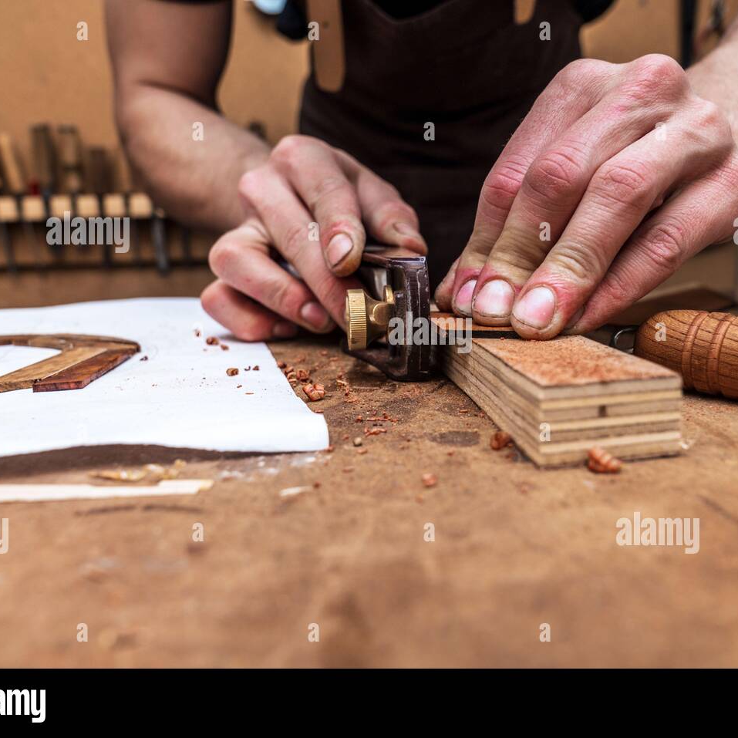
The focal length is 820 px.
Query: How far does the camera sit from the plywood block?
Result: 27.1 cm
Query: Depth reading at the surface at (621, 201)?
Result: 34.5 cm
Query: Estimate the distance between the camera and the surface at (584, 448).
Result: 27.8 cm
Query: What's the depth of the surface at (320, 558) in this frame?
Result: 23.1 cm
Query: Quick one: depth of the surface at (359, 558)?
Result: 23.1 cm
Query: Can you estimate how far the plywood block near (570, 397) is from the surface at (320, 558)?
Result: 9.8 cm
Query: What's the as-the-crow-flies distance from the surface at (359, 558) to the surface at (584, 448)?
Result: 9.1 cm
